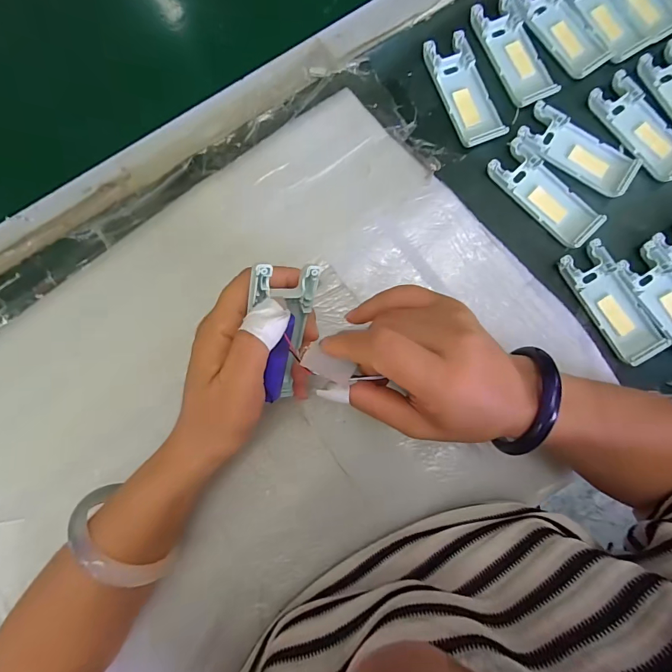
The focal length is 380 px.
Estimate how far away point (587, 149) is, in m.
0.34
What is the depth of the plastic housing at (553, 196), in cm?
33.5
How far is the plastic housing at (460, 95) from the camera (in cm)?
34.4
